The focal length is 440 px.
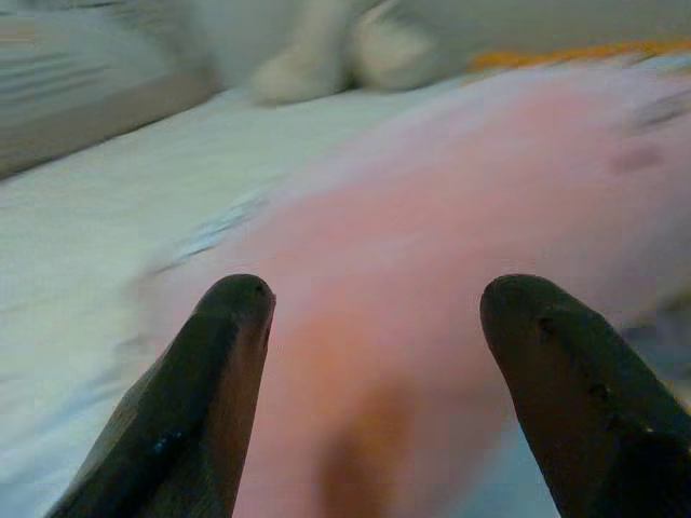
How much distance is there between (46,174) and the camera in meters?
0.839

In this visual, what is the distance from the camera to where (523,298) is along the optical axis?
0.286ft

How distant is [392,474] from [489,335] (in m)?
0.052

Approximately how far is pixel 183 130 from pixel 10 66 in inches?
12.87

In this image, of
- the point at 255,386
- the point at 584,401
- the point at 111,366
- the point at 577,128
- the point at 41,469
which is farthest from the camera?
the point at 111,366

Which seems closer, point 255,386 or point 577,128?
point 255,386

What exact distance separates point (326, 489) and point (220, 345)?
0.077 metres

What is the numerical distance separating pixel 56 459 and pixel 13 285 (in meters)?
0.287

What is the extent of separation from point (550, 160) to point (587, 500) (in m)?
0.156

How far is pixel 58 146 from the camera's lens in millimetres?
902

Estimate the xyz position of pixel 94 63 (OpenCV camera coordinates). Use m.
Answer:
(-0.565, -0.434, 0.965)

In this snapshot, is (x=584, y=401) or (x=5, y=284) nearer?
(x=584, y=401)

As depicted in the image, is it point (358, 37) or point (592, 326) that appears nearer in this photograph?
point (592, 326)

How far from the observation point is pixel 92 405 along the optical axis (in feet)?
0.961

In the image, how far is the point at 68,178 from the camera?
80.8 centimetres

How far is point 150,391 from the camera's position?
0.063 meters

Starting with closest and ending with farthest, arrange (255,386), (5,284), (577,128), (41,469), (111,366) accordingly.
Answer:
(255,386)
(577,128)
(41,469)
(111,366)
(5,284)

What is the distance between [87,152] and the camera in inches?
36.38

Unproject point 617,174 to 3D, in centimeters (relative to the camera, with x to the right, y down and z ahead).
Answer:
(10.9, -3.3, 17.3)

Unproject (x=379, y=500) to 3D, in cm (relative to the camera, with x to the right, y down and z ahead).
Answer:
(0.9, 6.9, 12.2)

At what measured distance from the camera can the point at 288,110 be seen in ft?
3.266

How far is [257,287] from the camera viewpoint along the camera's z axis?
9.6cm

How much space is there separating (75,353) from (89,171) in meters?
0.611
